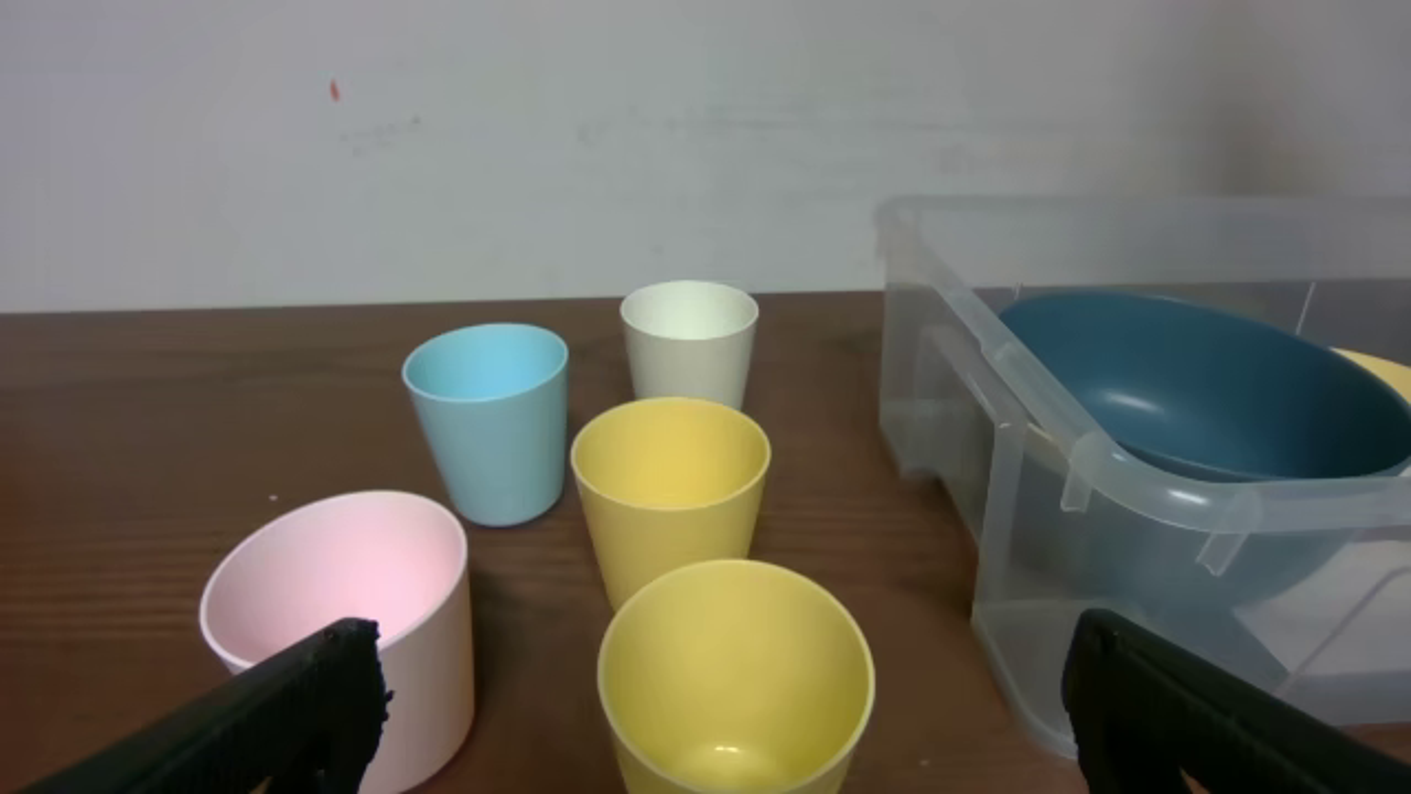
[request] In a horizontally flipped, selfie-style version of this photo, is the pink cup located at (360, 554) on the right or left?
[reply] right
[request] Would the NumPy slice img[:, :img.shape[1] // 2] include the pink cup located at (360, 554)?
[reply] yes
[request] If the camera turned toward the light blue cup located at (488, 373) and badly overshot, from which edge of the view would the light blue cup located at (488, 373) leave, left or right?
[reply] right
